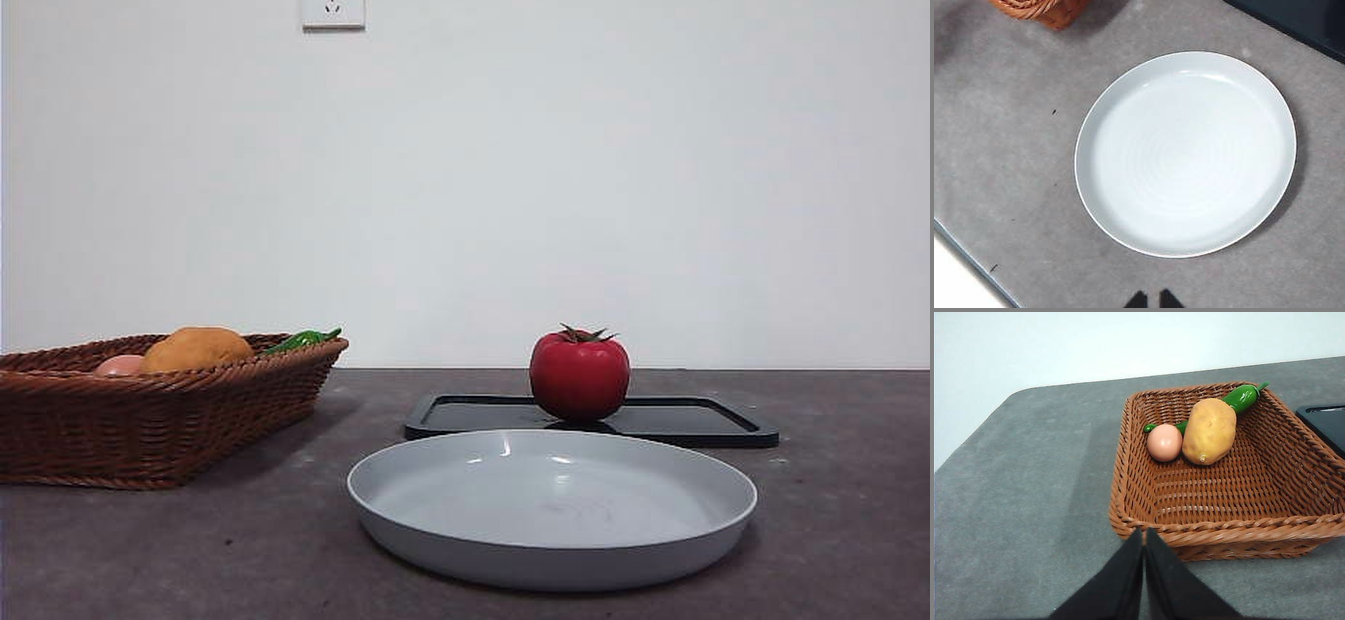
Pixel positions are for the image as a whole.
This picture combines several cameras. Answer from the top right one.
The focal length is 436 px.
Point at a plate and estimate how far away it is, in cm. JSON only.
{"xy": [1184, 154], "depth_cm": 37.6}
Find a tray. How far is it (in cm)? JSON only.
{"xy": [1318, 18], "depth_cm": 38.4}
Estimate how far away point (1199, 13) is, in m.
0.421
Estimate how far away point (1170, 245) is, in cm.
34.9
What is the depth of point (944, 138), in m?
0.450
